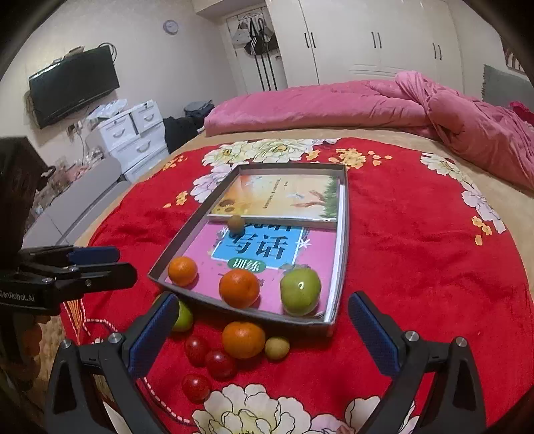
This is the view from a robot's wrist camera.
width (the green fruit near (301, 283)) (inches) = 1.4
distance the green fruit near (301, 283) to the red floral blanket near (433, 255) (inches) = 7.1
